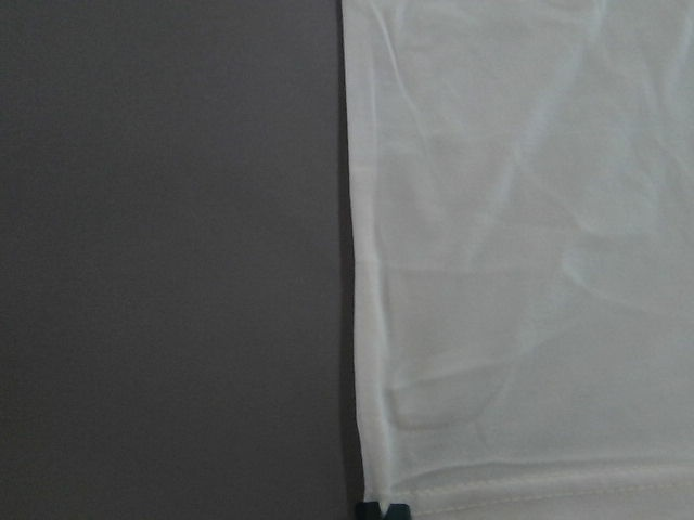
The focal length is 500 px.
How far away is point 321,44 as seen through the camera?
0.576 feet

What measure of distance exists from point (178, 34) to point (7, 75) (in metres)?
0.06

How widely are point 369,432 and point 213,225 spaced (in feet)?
0.27

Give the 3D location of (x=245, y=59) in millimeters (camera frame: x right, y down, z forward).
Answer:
(-35, -70, 172)

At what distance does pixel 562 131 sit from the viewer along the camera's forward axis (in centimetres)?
18.2

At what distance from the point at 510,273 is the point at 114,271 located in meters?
0.13

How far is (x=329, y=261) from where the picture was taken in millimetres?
167

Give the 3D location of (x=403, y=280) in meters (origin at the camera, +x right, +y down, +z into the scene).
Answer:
(0.019, 0.006, 0.169)

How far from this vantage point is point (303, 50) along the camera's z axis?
0.573ft

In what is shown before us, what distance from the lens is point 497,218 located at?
0.17m

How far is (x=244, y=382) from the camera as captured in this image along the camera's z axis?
6.25 inches

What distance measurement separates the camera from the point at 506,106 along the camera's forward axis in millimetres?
181

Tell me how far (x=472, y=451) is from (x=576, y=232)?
0.08 meters

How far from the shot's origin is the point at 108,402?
153 millimetres

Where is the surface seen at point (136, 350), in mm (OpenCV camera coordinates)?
(-65, 27, 156)

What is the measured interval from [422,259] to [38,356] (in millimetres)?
124

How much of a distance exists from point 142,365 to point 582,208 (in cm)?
15.8

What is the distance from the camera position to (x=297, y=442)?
0.16 metres
